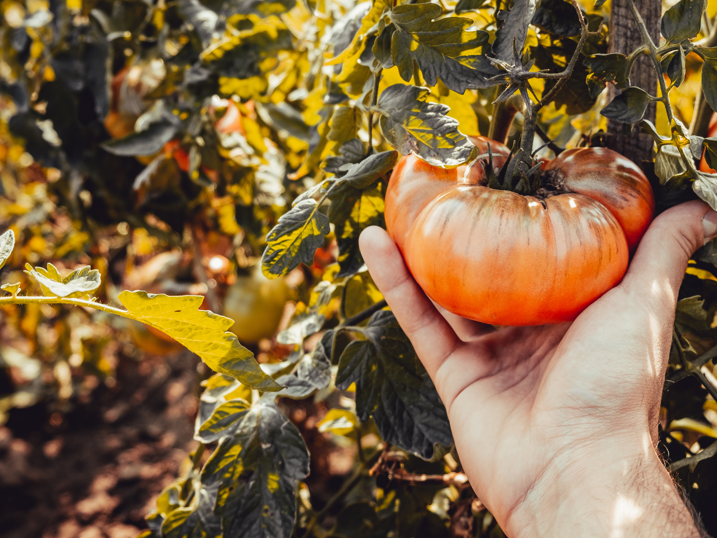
What's the minimum gripper opening that fits around the large ripe tomato at pixel <518, 233>? Give it in centimetres.
Answer: About 10 cm
Depth estimate for the large ripe tomato at pixel <518, 233>, please. Give it in centimetres.
Answer: About 26 cm
